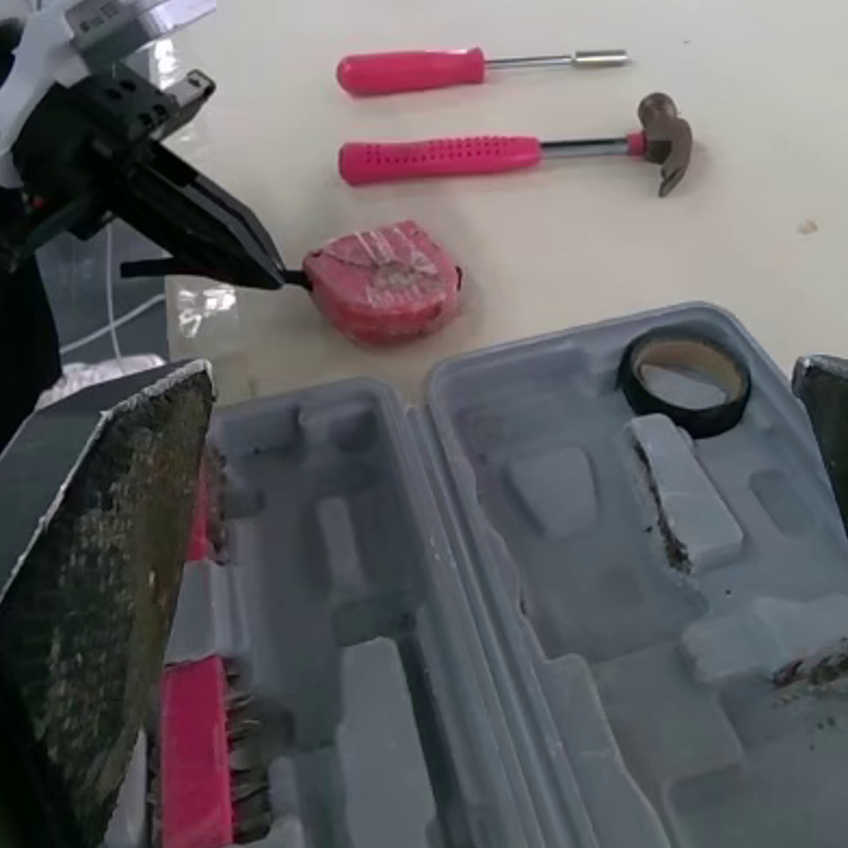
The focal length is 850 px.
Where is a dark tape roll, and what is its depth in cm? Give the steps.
Position in the image: (667, 347)
Endpoints: (623, 355), (744, 406)
Span in pixels = sqrt((744 - 623)^2 + (406 - 355)^2) = 131 px
Real span: about 4.4 cm
Depth = focal length * real span / span in pixels = 850 * 4.4 / 131 = 28.5 cm
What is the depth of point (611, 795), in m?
0.190
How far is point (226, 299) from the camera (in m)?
0.355
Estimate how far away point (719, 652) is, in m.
0.219
